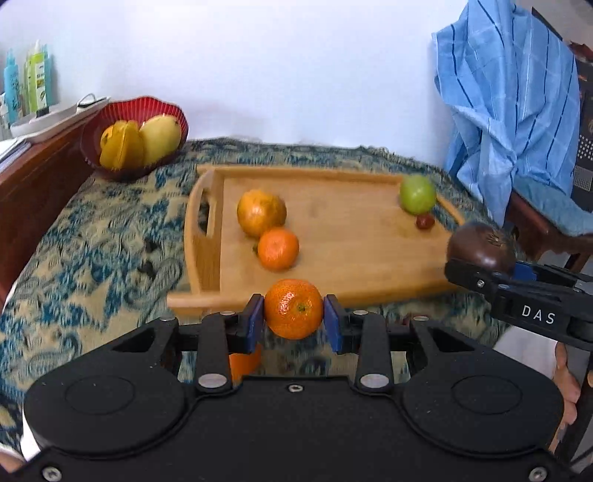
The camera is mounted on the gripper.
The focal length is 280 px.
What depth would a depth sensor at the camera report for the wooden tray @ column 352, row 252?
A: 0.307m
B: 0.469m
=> A
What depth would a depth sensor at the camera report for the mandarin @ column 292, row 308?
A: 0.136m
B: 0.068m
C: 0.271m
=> A
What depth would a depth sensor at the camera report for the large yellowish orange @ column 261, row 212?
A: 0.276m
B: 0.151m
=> A
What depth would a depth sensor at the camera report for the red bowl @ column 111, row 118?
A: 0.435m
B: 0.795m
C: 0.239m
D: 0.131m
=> A
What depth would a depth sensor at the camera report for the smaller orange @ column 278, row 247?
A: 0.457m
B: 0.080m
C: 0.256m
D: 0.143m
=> C
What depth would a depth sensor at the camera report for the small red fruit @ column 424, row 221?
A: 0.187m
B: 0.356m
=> B
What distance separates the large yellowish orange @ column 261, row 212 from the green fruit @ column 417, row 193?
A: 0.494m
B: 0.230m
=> B
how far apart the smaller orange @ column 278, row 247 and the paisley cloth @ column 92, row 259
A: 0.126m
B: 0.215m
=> B
